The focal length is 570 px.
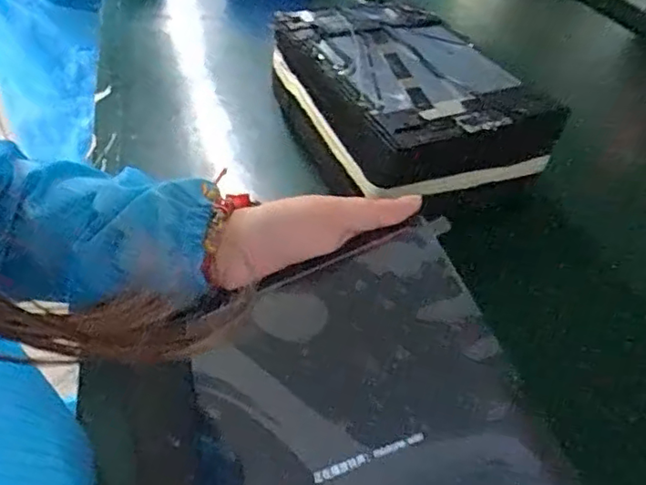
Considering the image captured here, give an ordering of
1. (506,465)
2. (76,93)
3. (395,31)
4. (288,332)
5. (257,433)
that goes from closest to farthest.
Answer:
1. (506,465)
2. (257,433)
3. (288,332)
4. (395,31)
5. (76,93)

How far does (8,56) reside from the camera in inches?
40.56

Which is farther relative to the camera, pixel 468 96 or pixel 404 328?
pixel 468 96

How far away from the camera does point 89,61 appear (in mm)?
1015

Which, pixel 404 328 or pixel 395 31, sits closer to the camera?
pixel 404 328

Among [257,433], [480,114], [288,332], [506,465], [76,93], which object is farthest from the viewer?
[76,93]

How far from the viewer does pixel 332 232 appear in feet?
1.089

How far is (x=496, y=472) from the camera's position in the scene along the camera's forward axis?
0.791 ft

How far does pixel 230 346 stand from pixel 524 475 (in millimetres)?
157

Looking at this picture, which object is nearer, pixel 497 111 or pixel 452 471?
pixel 452 471

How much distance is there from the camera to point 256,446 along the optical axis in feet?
0.910

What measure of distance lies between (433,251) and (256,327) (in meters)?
0.106

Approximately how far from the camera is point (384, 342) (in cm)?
29.1

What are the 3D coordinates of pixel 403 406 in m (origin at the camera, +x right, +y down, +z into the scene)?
(0.037, 0.076, 0.270)

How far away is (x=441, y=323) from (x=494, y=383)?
38 millimetres

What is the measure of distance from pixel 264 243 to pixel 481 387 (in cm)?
14.5

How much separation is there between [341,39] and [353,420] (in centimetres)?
35.3

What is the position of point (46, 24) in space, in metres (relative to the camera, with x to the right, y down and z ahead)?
(-0.487, -0.385, 0.976)

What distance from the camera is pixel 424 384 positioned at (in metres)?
0.273

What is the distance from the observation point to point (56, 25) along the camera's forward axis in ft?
3.202

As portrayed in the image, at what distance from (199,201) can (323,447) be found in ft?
0.533

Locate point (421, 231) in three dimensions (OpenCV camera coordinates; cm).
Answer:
(5.5, -0.7, 32.4)

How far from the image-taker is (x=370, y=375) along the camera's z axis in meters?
0.285
